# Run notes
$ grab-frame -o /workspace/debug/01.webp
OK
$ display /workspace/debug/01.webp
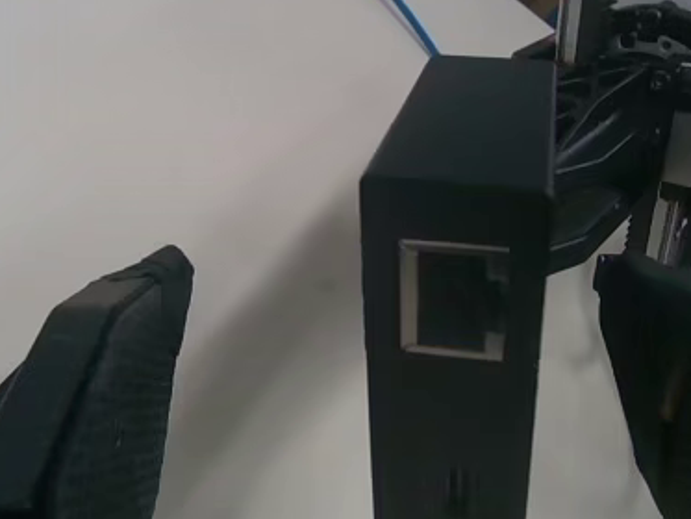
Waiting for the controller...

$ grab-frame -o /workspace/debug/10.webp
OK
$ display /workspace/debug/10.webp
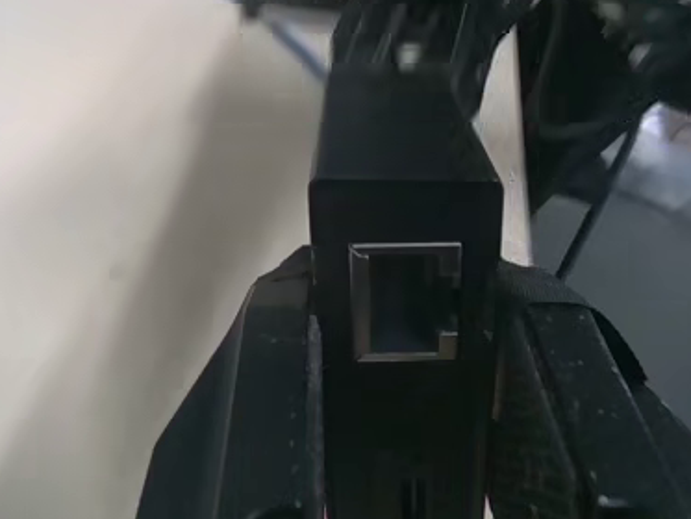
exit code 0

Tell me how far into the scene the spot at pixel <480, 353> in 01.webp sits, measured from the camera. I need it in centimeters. 8.5
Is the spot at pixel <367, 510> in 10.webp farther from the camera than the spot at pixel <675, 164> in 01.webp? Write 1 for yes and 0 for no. 0
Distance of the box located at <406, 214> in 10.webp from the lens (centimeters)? 7.8
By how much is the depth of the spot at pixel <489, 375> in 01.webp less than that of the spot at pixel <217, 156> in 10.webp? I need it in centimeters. 20.7
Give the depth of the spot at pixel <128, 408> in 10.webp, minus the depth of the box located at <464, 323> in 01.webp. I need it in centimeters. 11.5
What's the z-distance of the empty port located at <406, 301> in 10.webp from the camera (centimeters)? 7.9
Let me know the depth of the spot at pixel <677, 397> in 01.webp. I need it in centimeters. 8.1
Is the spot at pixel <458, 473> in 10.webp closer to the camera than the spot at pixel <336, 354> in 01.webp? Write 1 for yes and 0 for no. 1
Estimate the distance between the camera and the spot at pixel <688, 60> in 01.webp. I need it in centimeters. 16.2
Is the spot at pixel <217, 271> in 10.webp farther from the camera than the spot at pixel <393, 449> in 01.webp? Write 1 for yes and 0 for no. 1
